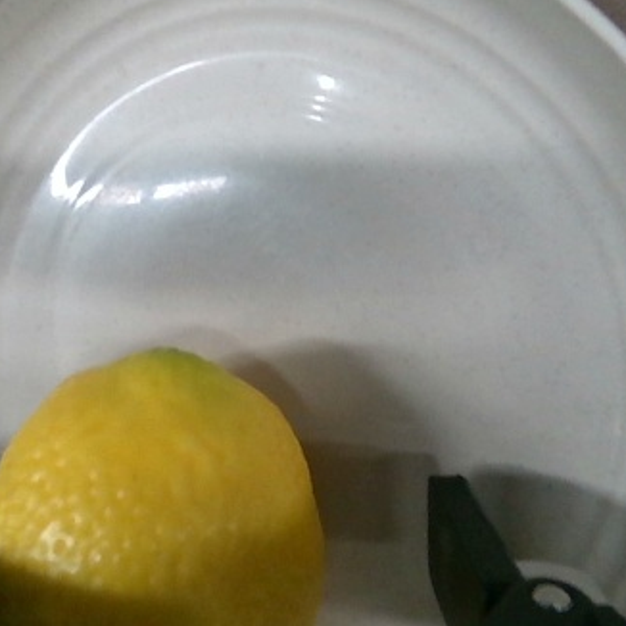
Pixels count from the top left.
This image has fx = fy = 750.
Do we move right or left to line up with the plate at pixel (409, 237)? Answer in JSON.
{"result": "right"}
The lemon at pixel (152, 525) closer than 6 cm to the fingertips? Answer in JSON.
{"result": true}
